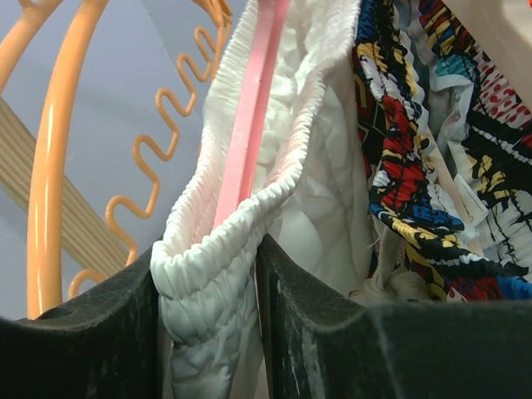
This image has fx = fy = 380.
The range from the camera to the fabric at (x=530, y=242) is 164 mm.
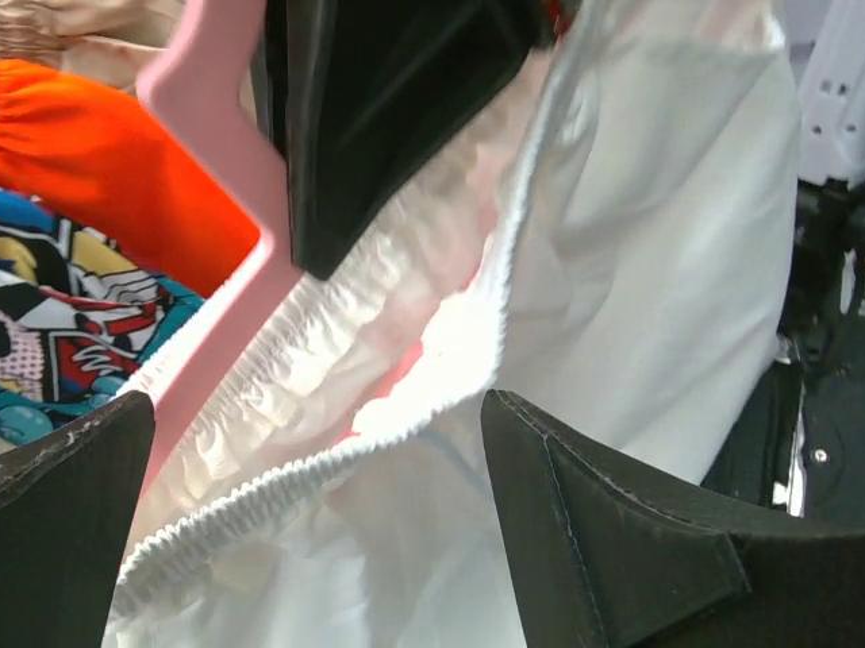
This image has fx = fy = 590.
The range from the camera to the fabric at (x=11, y=124) is 321 mm.
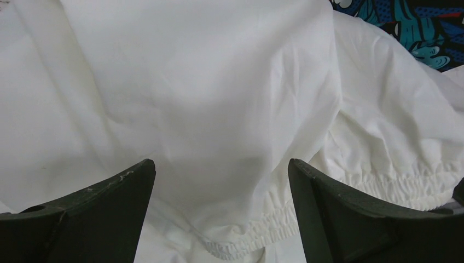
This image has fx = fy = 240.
The range from the camera to the fabric at (x=424, y=22) is 194 mm.
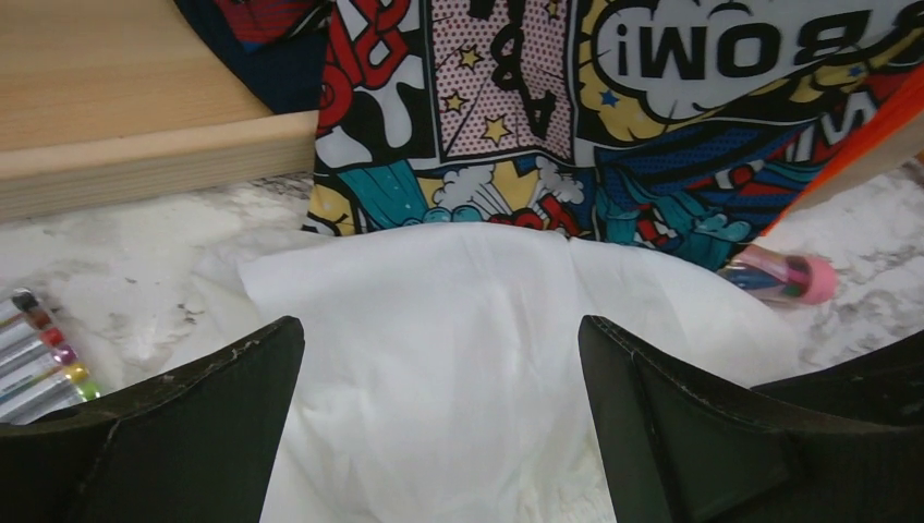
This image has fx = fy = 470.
The range from the camera to the fabric at (x=630, y=122) is 252 mm.
